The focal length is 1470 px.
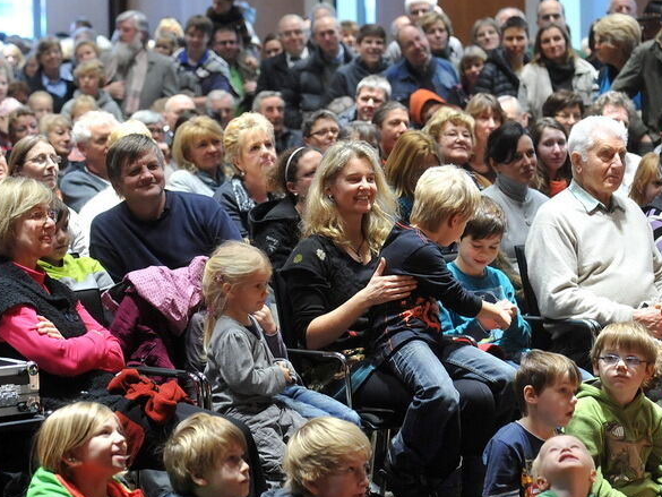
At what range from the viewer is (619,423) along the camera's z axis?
4.12m

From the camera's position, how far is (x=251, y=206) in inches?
228

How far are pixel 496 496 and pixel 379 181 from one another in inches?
49.9

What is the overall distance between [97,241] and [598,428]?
5.92ft

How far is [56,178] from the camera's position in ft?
19.3

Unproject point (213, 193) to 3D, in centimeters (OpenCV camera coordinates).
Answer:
(-48, -23, 602)

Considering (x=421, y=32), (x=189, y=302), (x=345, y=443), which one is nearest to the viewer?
(x=345, y=443)

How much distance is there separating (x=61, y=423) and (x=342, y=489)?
70 cm

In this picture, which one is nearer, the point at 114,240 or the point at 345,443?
the point at 345,443

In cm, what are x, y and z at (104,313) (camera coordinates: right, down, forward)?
(-69, 20, 456)

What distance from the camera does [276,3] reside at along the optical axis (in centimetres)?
1451

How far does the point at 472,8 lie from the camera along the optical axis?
13.1 meters

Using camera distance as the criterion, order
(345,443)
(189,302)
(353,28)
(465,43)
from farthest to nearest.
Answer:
(465,43)
(353,28)
(189,302)
(345,443)

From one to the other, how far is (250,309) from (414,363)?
1.75ft

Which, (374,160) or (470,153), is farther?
(470,153)

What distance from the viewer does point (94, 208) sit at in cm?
585

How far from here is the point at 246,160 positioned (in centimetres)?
591

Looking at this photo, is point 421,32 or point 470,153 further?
point 421,32

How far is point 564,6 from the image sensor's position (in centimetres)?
1282

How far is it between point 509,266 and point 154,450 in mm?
1932

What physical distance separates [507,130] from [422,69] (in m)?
3.05

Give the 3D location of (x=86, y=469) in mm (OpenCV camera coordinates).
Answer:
(-541, 489, 3308)

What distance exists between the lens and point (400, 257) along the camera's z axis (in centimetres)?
450
